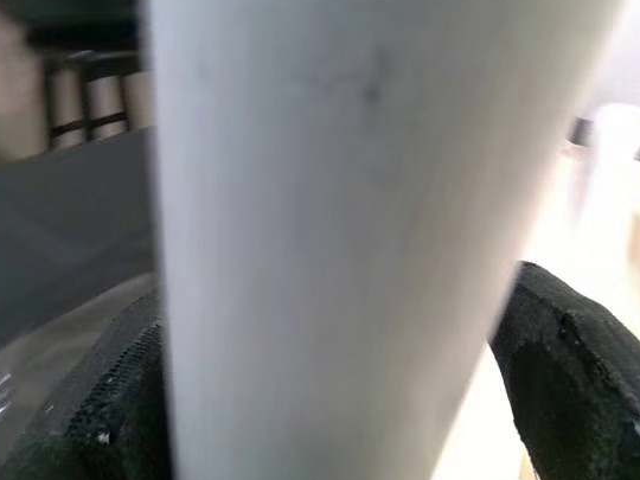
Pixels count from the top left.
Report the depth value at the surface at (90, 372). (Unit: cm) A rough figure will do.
It's roughly 7 centimetres from the lens.
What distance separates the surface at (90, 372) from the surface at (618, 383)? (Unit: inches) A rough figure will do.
Somewhere around 3 inches.
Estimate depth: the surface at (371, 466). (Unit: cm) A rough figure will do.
6 centimetres, roughly.
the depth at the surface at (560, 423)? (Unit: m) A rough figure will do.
Looks like 0.07 metres.
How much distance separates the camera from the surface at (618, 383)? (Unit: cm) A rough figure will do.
Its depth is about 6 centimetres.
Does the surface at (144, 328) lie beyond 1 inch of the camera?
Yes
